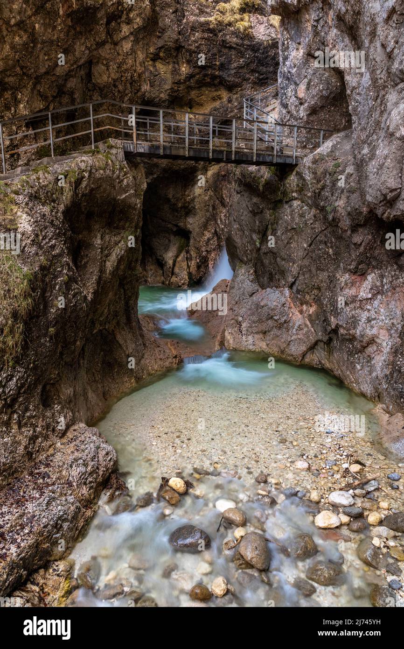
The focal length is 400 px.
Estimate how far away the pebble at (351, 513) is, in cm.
691.8
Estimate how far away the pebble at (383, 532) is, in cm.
651.6
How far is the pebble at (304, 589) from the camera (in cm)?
582.8
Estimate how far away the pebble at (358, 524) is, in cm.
668.8
